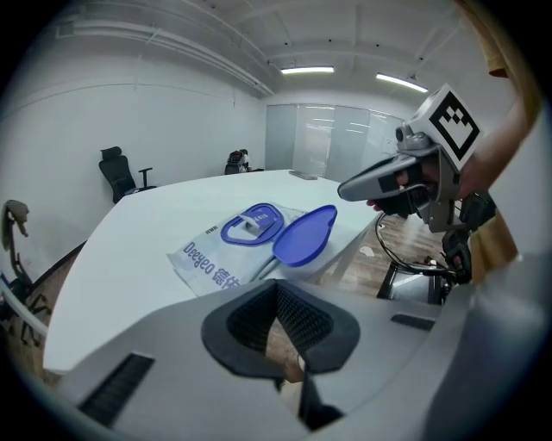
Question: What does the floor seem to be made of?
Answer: Wood or wood-look planks

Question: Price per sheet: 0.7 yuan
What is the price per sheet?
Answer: The price per sheet is 0.7 yuan.

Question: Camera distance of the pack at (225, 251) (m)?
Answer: About 0.15 metres

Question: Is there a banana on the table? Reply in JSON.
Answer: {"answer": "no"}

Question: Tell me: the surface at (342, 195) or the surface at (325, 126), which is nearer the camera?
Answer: The surface at (342, 195)

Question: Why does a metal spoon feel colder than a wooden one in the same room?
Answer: Metal conducts heat away from your hand faster than wood does.

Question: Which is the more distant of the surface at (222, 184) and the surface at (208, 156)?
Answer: The surface at (208, 156)

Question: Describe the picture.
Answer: A wide-angle view from a gripper shows a white table with an open-lidded pack on it, while a person's arm holds another gripper device at the right.

